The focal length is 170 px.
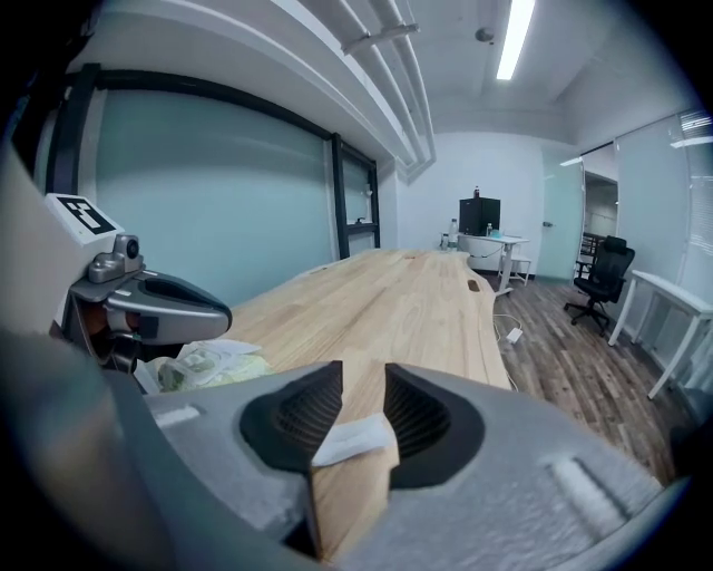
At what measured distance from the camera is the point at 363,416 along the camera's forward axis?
6.80 inches

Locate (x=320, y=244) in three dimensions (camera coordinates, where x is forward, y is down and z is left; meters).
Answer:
(1.395, -0.301, 0.333)

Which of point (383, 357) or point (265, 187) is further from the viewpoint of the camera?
point (265, 187)

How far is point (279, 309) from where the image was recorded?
45.3 centimetres

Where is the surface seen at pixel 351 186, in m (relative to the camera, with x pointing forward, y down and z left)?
(1.700, -1.016, 0.089)

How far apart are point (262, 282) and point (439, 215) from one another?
2890mm

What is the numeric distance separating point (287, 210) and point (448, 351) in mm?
1180

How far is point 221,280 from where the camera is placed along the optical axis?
28.47 inches

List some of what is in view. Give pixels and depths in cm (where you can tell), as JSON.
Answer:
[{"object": "white wet wipe", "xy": [354, 437], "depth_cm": 14.8}, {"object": "light wooden table", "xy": [411, 301], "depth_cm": 45.2}, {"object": "pale green soft wipe pack", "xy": [207, 367]}]

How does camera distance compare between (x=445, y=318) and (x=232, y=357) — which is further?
(x=445, y=318)

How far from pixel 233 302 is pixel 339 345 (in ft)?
2.655

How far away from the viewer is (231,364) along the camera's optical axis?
182 millimetres

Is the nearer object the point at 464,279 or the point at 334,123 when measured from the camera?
the point at 464,279

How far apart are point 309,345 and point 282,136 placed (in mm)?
1295

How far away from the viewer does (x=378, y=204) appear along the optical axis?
215.0 centimetres

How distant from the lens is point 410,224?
2978 mm

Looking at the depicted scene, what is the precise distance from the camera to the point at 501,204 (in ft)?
7.117

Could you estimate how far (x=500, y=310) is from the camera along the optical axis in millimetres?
1573
